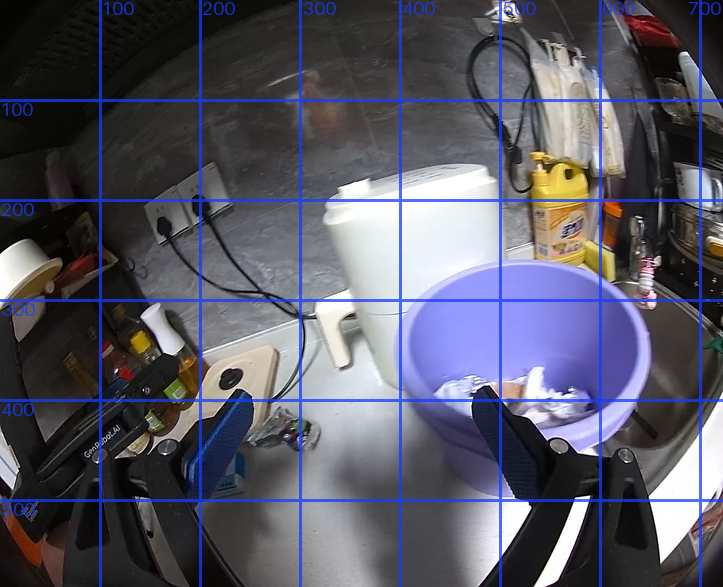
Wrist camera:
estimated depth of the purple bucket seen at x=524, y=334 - 265 mm
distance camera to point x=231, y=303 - 512 mm
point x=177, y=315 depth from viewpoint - 507 mm
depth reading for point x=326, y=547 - 209 mm
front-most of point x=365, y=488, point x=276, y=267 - point x=365, y=488
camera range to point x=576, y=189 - 383 mm
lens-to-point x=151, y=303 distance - 485 mm
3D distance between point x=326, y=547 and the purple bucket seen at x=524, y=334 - 312 mm
